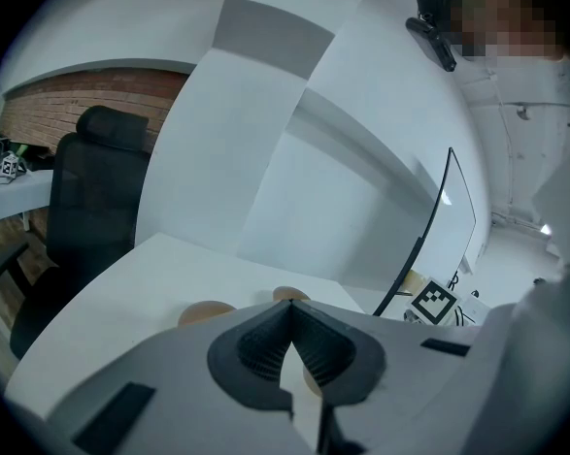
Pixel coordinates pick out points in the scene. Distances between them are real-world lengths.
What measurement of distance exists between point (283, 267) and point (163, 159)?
0.733 metres

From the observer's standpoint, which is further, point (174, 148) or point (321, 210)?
point (321, 210)

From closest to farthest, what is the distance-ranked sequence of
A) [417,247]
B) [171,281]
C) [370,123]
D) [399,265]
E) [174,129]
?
[171,281]
[174,129]
[370,123]
[417,247]
[399,265]

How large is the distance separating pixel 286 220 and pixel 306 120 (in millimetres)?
504

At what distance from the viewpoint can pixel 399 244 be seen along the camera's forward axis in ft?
3.166

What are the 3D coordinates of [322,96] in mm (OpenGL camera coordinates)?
(147, 522, -457)

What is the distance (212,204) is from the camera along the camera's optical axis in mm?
469

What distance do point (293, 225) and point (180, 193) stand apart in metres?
0.520

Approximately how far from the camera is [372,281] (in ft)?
3.314

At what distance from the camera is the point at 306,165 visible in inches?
26.53

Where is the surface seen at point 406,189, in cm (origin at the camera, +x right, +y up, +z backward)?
(85.7, 27.2, -84.1)

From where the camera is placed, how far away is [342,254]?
86.6 centimetres

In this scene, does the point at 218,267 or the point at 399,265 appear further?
the point at 399,265

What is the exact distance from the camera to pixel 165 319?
0.195 metres

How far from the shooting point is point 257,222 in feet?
2.302

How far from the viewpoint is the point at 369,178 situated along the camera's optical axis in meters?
0.761

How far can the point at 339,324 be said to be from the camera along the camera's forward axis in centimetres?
6.6

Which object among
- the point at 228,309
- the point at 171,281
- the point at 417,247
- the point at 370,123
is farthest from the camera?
the point at 417,247

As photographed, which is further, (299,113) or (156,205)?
(299,113)

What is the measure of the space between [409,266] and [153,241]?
107.2 centimetres

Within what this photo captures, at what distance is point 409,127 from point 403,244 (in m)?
0.851

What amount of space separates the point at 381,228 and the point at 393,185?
0.299 meters

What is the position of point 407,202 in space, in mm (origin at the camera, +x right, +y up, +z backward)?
(890, 187, -872)
